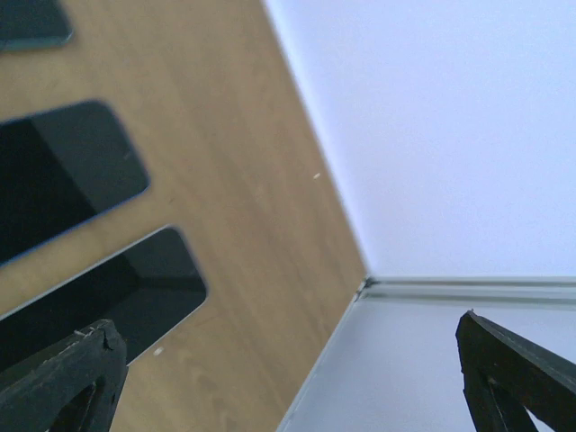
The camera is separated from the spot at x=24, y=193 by 201 mm.
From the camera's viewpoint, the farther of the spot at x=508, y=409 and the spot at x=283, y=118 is the spot at x=283, y=118.
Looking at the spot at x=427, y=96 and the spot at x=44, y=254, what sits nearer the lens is the spot at x=44, y=254.
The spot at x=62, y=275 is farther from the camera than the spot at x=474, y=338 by 133 mm.
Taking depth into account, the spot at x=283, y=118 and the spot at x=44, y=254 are 280 mm apart.
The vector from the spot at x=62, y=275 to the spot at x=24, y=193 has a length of 55 mm.
